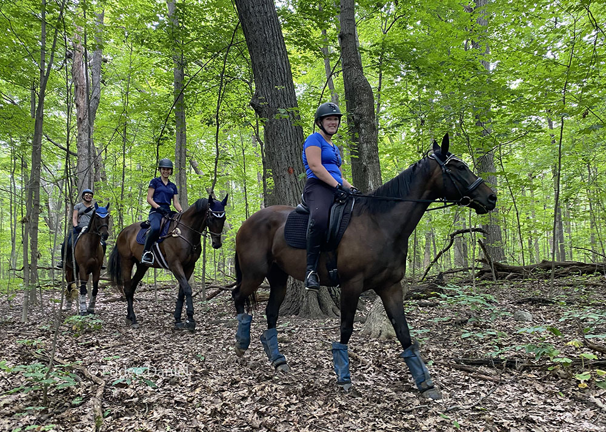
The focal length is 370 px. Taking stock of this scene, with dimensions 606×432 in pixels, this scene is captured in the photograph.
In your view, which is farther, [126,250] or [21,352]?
[126,250]

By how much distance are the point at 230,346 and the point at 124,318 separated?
3.92 m

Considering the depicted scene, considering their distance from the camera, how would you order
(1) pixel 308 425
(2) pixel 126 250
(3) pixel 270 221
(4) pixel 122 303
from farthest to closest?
(4) pixel 122 303 → (2) pixel 126 250 → (3) pixel 270 221 → (1) pixel 308 425

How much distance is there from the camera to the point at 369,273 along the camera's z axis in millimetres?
3859

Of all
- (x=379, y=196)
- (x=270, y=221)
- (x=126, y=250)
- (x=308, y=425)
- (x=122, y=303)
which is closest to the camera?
(x=308, y=425)

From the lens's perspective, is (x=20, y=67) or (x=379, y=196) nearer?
(x=379, y=196)

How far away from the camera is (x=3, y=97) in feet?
26.6

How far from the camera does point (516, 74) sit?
8312mm

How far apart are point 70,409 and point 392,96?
33.6 ft

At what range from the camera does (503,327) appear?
539 centimetres

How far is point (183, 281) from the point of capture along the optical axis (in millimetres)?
6992

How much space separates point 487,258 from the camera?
29.5ft

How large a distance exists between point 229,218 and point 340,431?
59.7ft

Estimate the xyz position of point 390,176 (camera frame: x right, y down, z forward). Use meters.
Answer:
(4.55, -2.06, 19.06)

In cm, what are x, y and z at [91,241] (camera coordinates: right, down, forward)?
(-503, 60, 873)

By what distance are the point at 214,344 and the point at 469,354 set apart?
3.58 metres

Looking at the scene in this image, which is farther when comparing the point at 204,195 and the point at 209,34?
the point at 204,195

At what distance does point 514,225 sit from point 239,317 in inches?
379

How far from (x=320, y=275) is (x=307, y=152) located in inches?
55.3

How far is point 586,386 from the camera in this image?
340cm

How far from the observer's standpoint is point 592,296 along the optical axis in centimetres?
703

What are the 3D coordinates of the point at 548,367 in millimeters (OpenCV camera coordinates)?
(2576, 1592, 3844)

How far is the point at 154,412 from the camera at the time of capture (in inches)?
132
